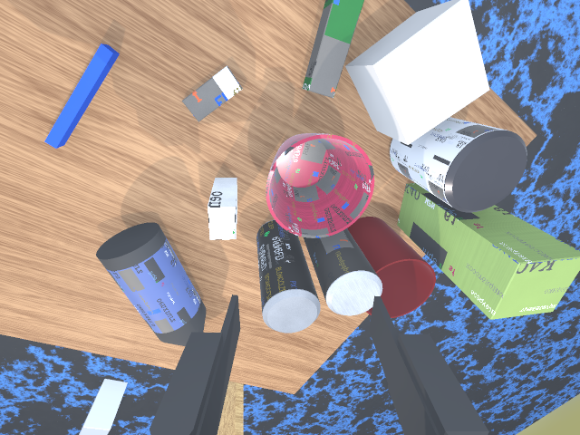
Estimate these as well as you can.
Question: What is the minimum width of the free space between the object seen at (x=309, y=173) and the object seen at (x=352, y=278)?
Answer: 1.2 cm

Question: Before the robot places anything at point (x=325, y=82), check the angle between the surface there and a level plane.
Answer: 0°

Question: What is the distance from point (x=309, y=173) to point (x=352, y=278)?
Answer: 13.9 cm

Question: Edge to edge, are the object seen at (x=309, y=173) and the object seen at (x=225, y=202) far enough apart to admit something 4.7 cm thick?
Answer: no

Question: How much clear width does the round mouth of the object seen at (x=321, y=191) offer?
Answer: 9.2 cm

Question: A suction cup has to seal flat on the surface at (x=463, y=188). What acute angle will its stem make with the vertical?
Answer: 0°

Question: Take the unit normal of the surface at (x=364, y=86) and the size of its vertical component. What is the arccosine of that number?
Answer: 90°

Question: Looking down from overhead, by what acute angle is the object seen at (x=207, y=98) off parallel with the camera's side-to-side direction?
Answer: 33°

